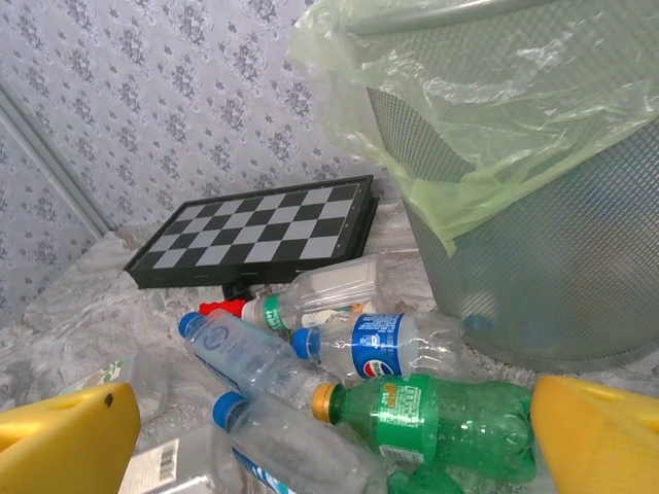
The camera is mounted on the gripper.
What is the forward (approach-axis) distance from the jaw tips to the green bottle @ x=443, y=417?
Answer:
Approximately 11.9 centimeters.
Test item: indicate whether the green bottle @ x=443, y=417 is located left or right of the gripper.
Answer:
Right.
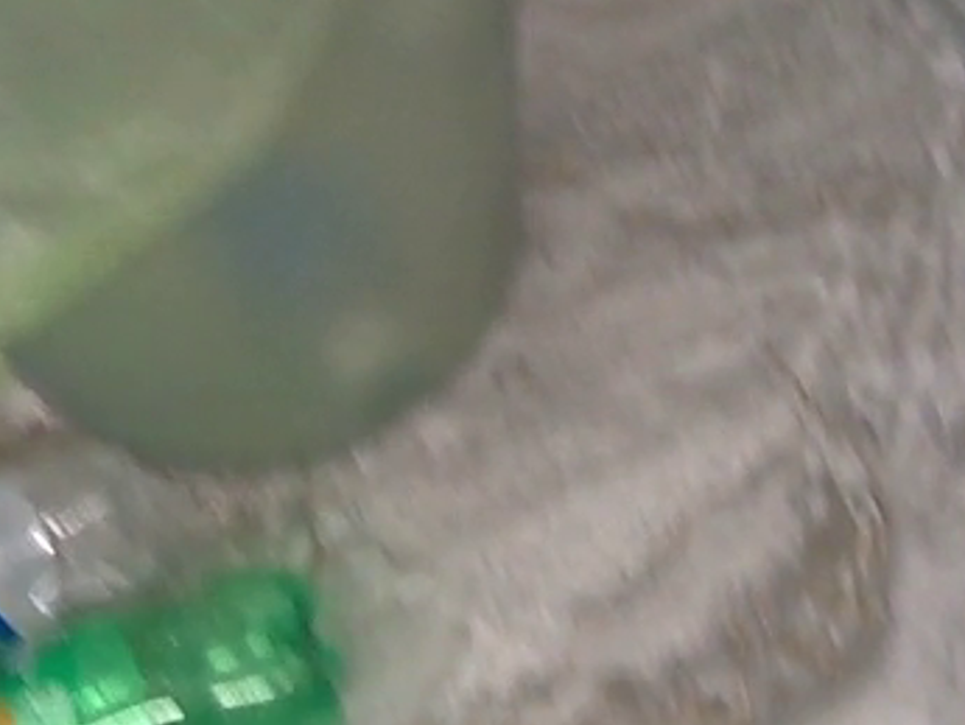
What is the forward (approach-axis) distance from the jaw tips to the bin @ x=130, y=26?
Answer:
Approximately 11.3 centimeters.
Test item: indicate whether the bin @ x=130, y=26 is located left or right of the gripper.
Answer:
Left.
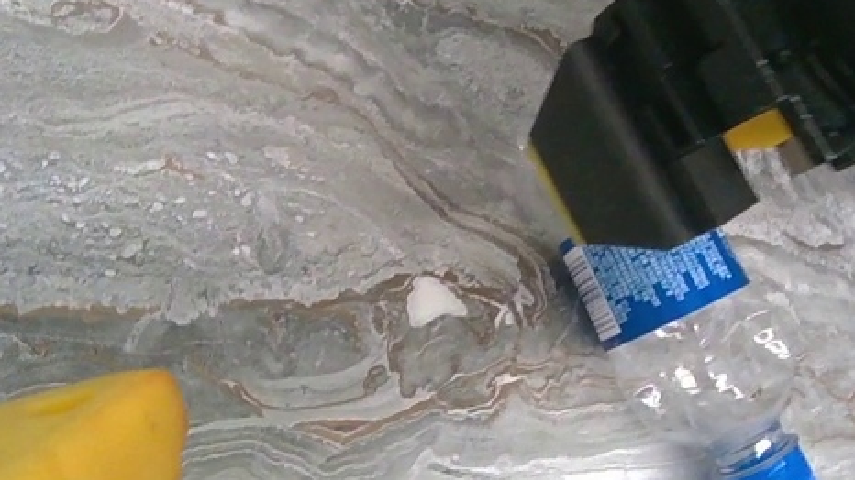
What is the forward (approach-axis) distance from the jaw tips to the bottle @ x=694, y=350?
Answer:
Approximately 15.6 centimeters.
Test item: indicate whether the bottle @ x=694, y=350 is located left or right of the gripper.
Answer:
Right.
